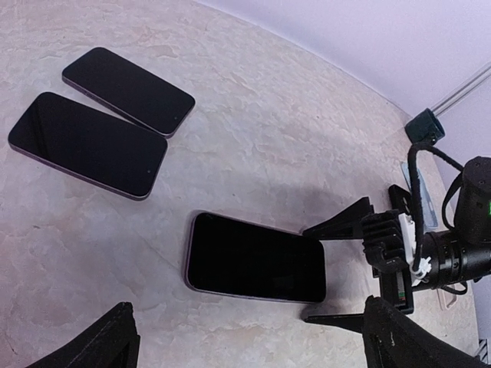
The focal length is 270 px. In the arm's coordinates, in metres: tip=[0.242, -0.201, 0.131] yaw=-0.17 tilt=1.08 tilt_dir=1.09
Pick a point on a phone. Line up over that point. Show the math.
Phone: pixel (121, 86)
Going straight down, the gripper lands at: (170, 322)
Error right in the image ~ -0.086 m
Error up in the image ~ 0.215 m
Image right, in the arm's axes = (cos(yaw), sin(yaw)) = (cos(-0.17), sin(-0.17)) = (0.986, -0.169)
Image up, in the arm's axes = (-sin(yaw), cos(yaw)) = (0.169, 0.986)
Move = error right * image right + error up * image up = -0.086 * (0.986, -0.169) + 0.215 * (0.169, 0.986) = (-0.048, 0.227) m
Goal = tip + move = (0.242, -0.201) + (-0.048, 0.227) = (0.194, 0.026) m
Length of the move = sqrt((-0.048)**2 + 0.227**2) = 0.232 m
Lined up already (within 0.02 m)? 0.232 >= 0.02, so no
